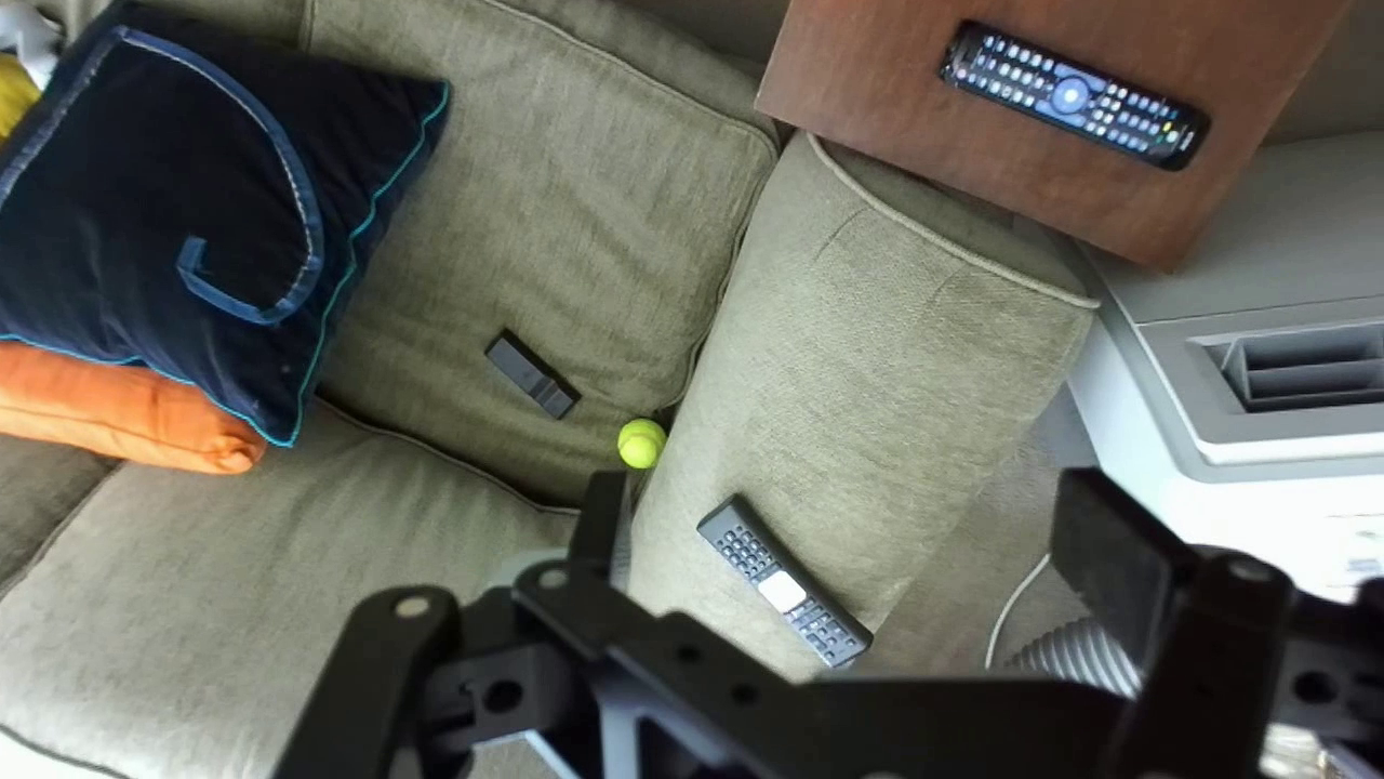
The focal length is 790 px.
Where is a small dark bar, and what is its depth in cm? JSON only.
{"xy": [531, 372], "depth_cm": 95.4}
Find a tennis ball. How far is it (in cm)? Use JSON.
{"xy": [640, 443], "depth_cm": 96.6}
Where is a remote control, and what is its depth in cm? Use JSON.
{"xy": [783, 584], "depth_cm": 71.4}
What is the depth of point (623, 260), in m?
0.913
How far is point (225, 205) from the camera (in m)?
0.738
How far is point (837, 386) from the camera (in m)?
0.665
